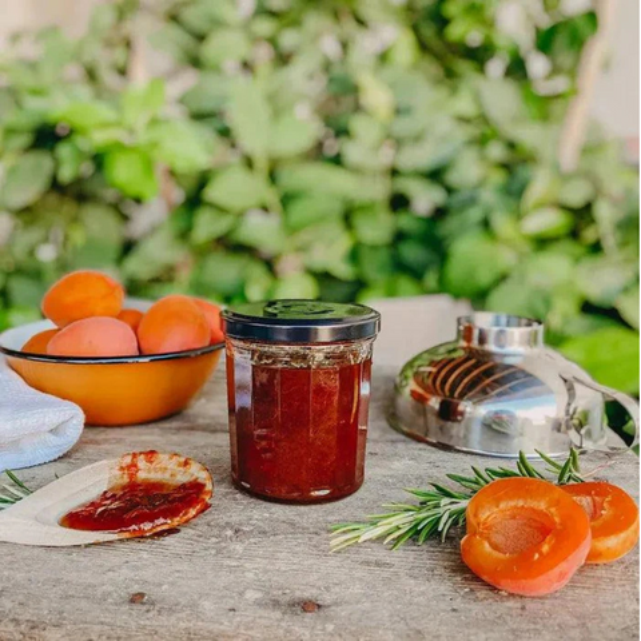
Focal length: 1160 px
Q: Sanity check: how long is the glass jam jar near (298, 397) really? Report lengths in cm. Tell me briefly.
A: Best guess, 10.6 centimetres.
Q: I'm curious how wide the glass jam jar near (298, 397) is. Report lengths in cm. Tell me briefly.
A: About 7.3 centimetres, judging by the image.
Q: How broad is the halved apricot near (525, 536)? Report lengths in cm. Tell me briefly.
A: Roughly 5.4 centimetres.
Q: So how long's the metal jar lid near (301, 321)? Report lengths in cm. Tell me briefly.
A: It measures roughly 8.2 centimetres.
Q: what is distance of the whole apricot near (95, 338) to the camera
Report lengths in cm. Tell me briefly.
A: I'd say 72.1 centimetres.
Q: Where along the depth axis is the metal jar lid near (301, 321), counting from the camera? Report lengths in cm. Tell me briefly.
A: Maybe 60.0 centimetres.
